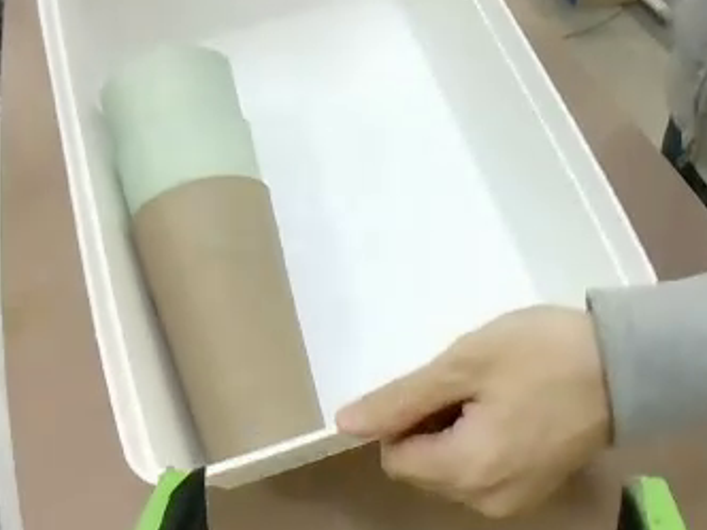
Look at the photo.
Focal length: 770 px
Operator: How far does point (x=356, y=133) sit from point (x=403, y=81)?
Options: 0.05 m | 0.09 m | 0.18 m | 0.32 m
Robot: 0.05 m
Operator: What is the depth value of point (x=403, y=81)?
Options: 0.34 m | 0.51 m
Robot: 0.51 m
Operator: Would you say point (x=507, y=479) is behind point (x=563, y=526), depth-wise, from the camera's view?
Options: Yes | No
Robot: No
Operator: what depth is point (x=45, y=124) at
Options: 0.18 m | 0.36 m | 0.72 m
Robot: 0.72 m
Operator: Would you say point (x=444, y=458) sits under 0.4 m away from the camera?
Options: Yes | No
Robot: Yes
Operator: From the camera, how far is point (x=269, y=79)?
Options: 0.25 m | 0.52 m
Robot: 0.52 m
